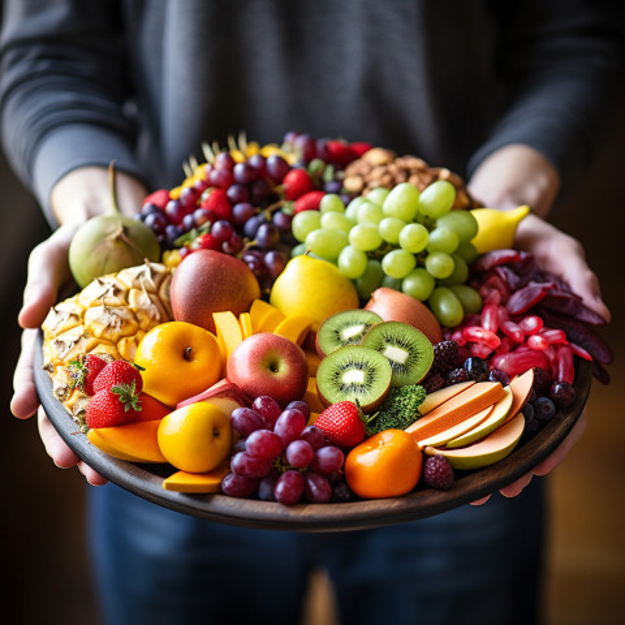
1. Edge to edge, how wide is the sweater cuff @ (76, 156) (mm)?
I'd put it at 90 mm.
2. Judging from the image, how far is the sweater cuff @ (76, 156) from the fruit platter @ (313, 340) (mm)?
It's about 308 mm.
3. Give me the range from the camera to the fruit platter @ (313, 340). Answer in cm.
It's about 79.1 cm away.
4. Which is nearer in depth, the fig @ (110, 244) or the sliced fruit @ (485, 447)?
The nearer one is the sliced fruit.
